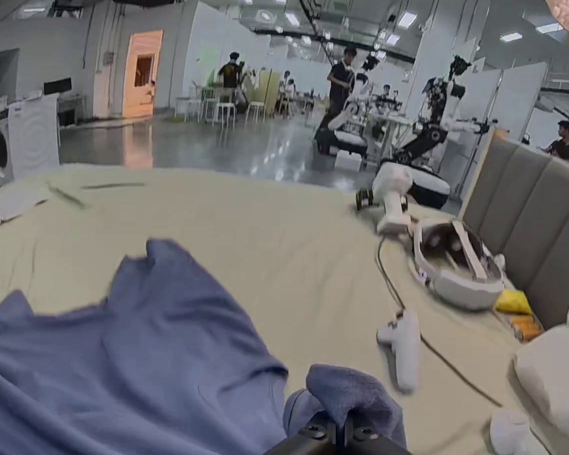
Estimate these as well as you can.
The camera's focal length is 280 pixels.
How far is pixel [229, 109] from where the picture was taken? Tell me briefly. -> From where the picture was taken, pixel [229, 109] is about 546.4 centimeters away.
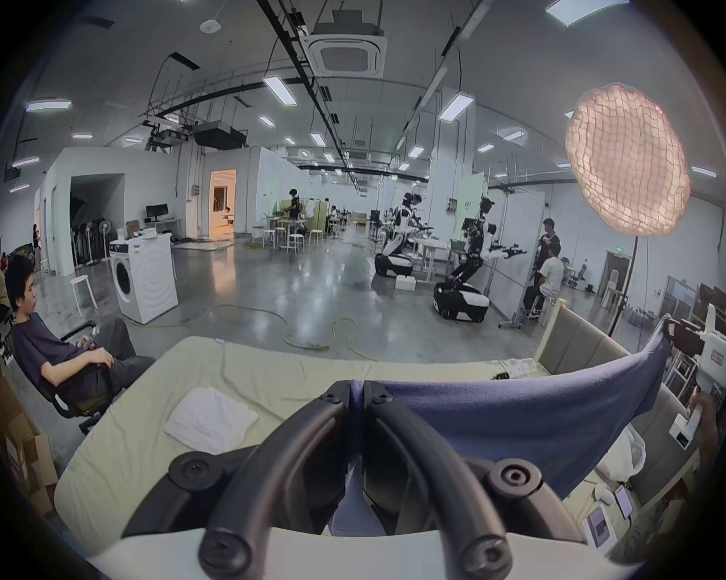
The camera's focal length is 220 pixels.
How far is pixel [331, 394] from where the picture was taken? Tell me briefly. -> From where the picture was taken, pixel [331, 394] is about 9.3 centimeters away.
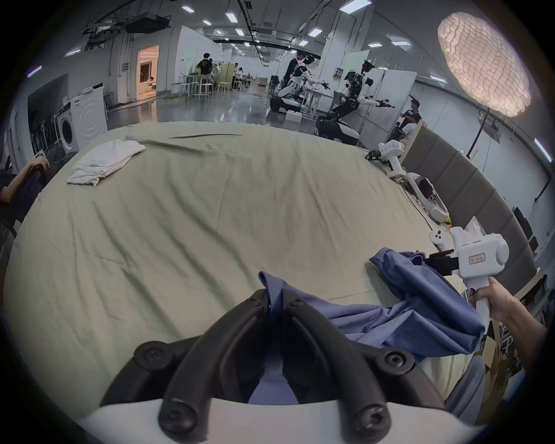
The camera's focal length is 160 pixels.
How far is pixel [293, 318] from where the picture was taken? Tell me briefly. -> From where the picture was taken, pixel [293, 318] is about 7.4 centimeters away.
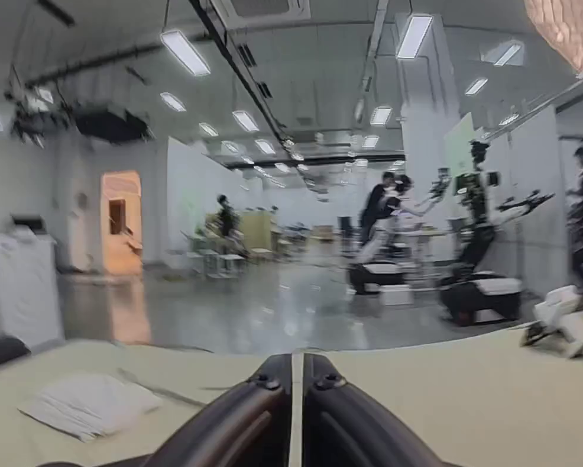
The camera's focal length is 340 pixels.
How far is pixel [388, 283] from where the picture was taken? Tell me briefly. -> From where the picture was taken, pixel [388, 283] is about 378.9 centimeters away.
